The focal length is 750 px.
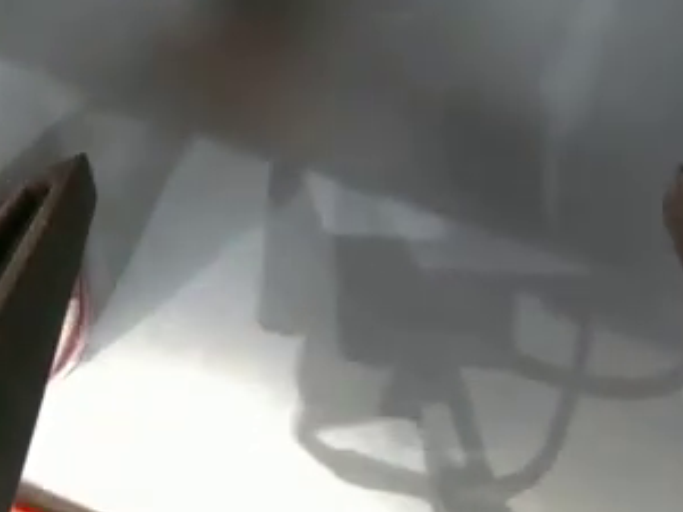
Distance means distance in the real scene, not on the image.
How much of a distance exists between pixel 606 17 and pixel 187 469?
19.3 cm

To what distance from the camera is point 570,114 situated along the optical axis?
23.3 centimetres

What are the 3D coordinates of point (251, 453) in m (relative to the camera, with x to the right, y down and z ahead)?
(-0.027, 0.058, 0.225)

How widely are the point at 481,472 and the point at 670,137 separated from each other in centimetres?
11.6

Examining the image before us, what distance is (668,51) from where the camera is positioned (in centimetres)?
23.5

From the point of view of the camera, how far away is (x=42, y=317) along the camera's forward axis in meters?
0.103

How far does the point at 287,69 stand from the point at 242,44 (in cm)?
1.9

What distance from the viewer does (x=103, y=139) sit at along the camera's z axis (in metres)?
0.249

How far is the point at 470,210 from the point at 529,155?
0.025 m

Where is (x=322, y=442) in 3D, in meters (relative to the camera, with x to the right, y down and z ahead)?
(-0.006, 0.054, 0.222)

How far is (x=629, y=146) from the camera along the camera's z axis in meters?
0.230

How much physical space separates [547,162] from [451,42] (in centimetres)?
5.0

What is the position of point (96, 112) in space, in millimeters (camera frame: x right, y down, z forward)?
(-83, -49, 251)

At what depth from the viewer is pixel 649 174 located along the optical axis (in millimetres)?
229

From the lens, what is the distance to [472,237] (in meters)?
0.230

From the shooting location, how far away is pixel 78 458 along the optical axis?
0.237m

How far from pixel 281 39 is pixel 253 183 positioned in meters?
0.050

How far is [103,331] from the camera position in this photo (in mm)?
239
